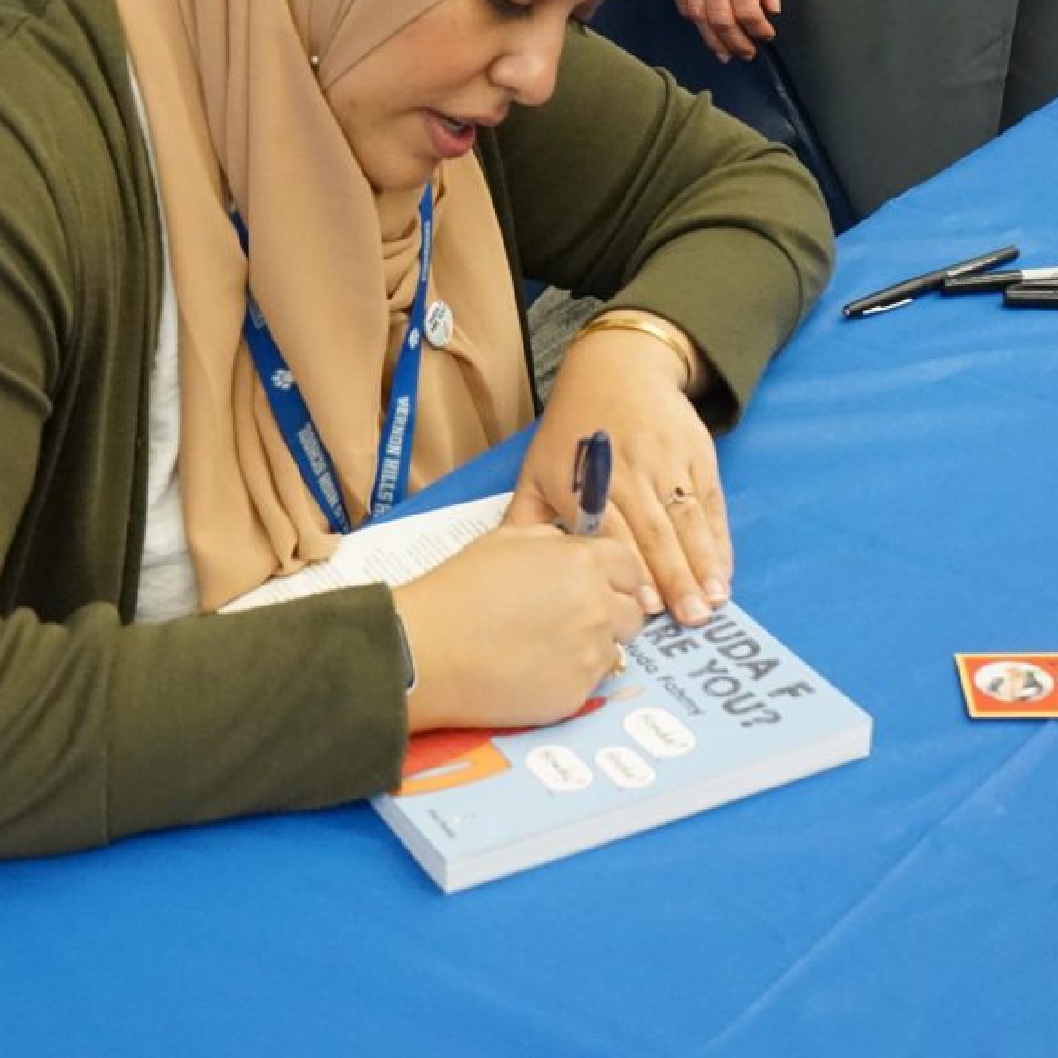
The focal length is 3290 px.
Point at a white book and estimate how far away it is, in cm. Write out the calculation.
Position in the image: (609, 743)
Edge pixels: (224, 609), (862, 758)
Apparent span = √((862 − 224)² + (758 − 609)²) = 655 px
Real span ≈ 31.9 cm
Distance = focal length × real span / apparent span = 3290 × 31.9 / 655 = 160.2 cm
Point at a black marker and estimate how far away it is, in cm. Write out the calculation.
Position in the image: (924, 283)
Edge pixels: (842, 315), (1015, 248)
Apparent span = √((1015 − 842)² + (315 − 248)²) = 186 px
Real span ≈ 11.5 cm
Distance = focal length × real span / apparent span = 3290 × 11.5 / 186 = 203.4 cm
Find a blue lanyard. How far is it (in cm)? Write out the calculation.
Position in the image: (397, 394)
Edge pixels: (326, 521), (427, 190)
Apparent span = √((427 − 326)² + (521 − 190)²) = 346 px
Real span ≈ 19.7 cm
Distance = focal length × real span / apparent span = 3290 × 19.7 / 346 = 187.3 cm
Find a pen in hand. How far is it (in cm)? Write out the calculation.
Position in the image: (594, 496)
Edge pixels: (589, 436), (610, 672)
Apparent span = √((610 − 589)² + (672 − 436)²) = 237 px
Real span ≈ 12.4 cm
Distance = focal length × real span / apparent span = 3290 × 12.4 / 237 = 172.1 cm
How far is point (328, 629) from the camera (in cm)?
158.9
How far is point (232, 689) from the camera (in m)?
1.561
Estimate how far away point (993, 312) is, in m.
2.013
